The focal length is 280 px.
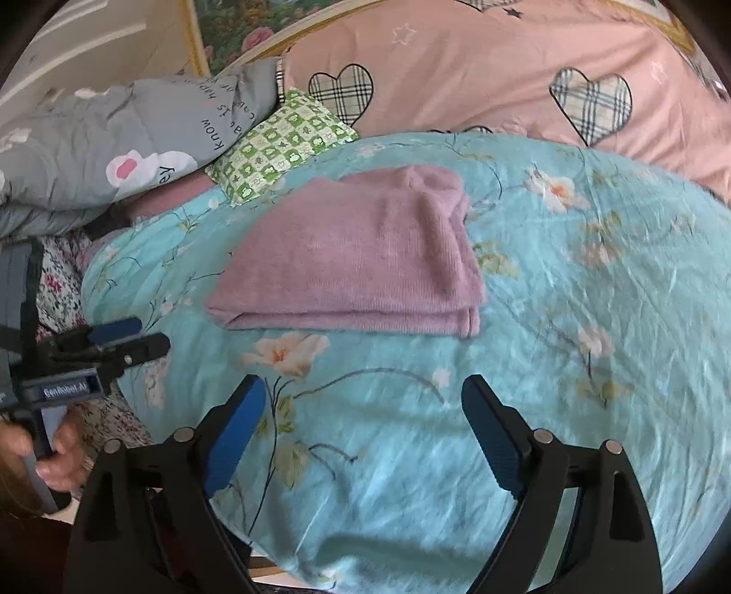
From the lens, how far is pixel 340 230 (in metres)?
0.23

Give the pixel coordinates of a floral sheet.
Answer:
(60,283)

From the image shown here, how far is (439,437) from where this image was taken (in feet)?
0.45

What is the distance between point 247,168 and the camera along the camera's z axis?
1.946 feet

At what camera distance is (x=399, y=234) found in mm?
212

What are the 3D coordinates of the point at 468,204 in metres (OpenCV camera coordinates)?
(0.142, -0.130, 0.343)

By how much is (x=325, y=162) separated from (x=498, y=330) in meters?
0.54

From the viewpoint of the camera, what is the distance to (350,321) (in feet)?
0.68

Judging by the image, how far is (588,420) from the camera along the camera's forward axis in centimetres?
11.3

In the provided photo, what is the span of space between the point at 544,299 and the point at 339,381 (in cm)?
18.0

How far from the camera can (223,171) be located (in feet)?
2.01

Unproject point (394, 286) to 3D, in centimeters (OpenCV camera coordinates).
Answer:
(2.2, -1.1, 19.6)

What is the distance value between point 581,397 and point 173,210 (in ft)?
2.49

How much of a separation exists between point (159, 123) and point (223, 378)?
0.61m

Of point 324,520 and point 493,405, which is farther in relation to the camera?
point 324,520

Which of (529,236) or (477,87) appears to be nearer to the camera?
(529,236)

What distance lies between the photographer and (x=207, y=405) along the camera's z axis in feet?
0.62

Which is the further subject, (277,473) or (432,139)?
(432,139)
